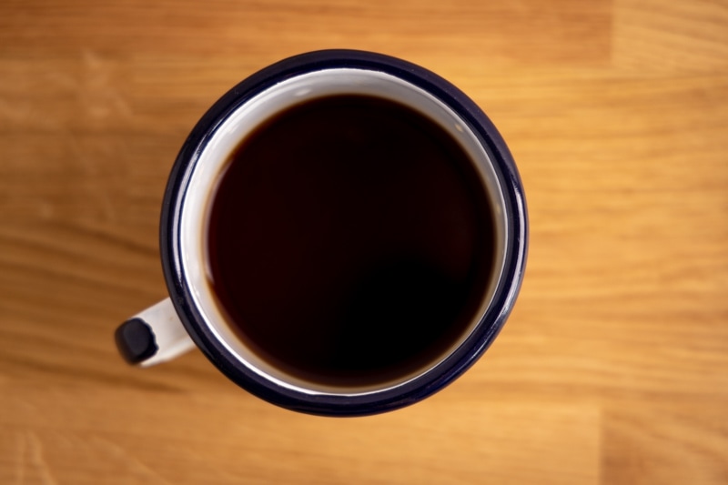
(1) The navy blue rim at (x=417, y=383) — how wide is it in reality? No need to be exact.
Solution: 8cm
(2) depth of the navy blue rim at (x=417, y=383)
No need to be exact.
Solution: 24cm
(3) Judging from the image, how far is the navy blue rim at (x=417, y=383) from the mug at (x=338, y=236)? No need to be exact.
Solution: 5cm
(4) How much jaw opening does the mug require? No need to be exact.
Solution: 9cm
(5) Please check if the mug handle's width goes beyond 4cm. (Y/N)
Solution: N
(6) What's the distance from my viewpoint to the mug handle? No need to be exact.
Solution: 26cm
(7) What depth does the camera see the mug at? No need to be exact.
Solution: 27cm
